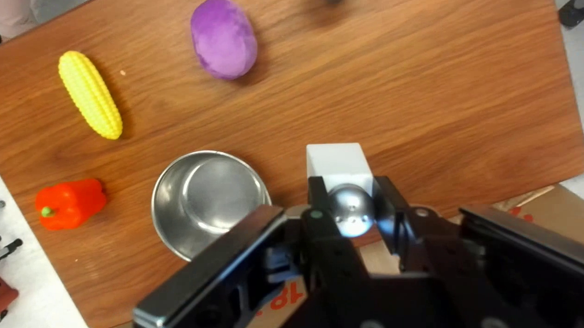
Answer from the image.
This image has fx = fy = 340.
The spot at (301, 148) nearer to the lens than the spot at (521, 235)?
No.
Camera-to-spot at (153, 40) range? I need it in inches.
About 13.8 in.
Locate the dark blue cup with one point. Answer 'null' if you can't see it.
null
